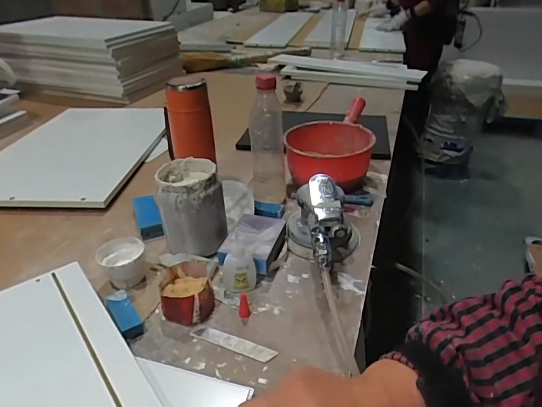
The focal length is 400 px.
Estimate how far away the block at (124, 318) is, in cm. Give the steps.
Edge pixels: (112, 293), (137, 337)
Actual size ≈ 6.0 cm
Size in pixels = sqrt((137 - 112)^2 + (337 - 293)^2) = 51 px
Depth = focal length * actual size / size in pixels = 400 * 6.0 / 51 = 47.1 cm
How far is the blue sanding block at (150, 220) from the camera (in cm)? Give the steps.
Edge pixels: (141, 196), (152, 238)
Actual size ≈ 7.1 cm
Size in pixels = sqrt((152 - 141)^2 + (238 - 196)^2) = 43 px
Depth = focal length * actual size / size in pixels = 400 * 7.1 / 43 = 66.0 cm
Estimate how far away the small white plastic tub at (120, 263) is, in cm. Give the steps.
Edge pixels: (120, 237), (120, 289)
Actual size ≈ 6.9 cm
Size in pixels = 289 - 237 = 52 px
Depth = focal length * actual size / size in pixels = 400 * 6.9 / 52 = 53.1 cm
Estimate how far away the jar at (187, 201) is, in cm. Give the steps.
Edge pixels: (191, 157), (191, 254)
Actual size ≈ 14.1 cm
Size in pixels = 254 - 157 = 97 px
Depth = focal length * actual size / size in pixels = 400 * 14.1 / 97 = 58.1 cm
